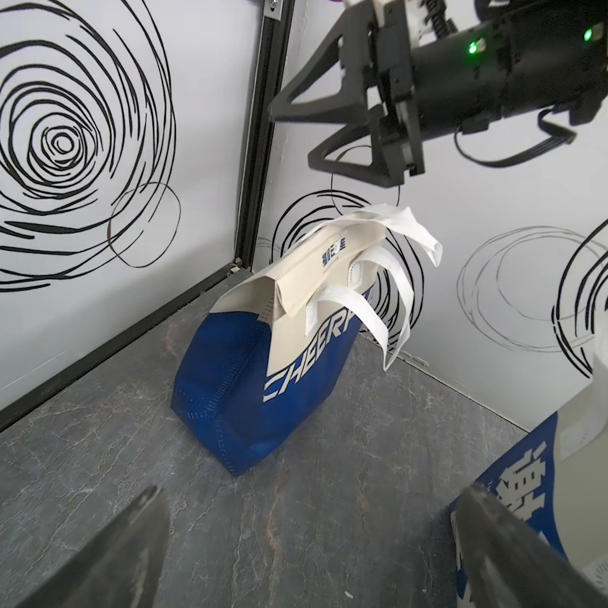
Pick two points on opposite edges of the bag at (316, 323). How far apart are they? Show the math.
Actual size ≈ 31.1 cm
Opposite edges: (185, 421), (432, 237)
Size in the image = √((432 - 185)² + (421 - 237)²) = 308 px
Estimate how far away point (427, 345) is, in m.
0.625
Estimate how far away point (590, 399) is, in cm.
23.4
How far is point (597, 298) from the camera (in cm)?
46.8
